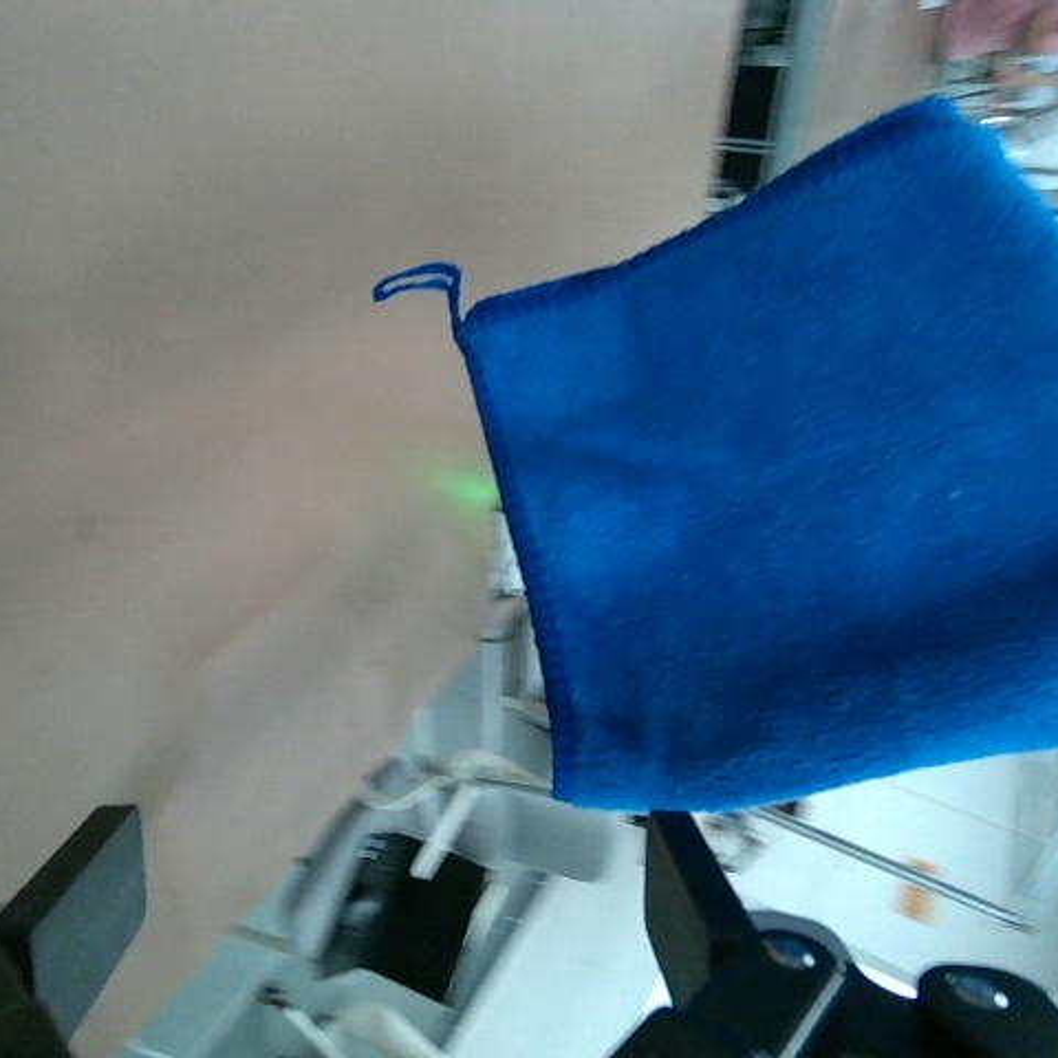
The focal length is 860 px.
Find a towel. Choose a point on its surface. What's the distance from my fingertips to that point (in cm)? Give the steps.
Where the fingertips would meet: pixel (394, 861), depth ~ 16.4 cm
Towel: pixel (821, 446), depth ~ 14.4 cm
Forward = object depth - fingertip depth = 14.4 - 16.4 = -2.0 cm
Right of the fingertips ~ 7.3 cm
Down from the fingertips ~ -7.8 cm
Straight-line distance = sqrt(forward**2 + right**2 + down**2) = sqrt((-2.0)**2 + 7.3**2 + (-7.8)**2) = 10.9 cm
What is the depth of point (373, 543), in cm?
88.9
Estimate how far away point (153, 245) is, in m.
0.549
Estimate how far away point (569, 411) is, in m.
0.163
